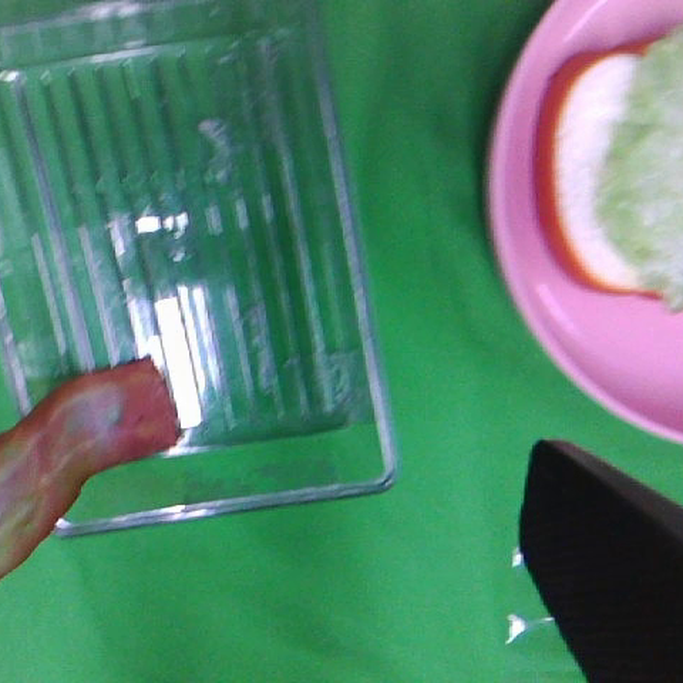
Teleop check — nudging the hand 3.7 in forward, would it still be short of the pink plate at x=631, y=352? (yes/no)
Yes.
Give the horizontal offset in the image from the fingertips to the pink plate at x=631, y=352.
Right 16.1 cm.
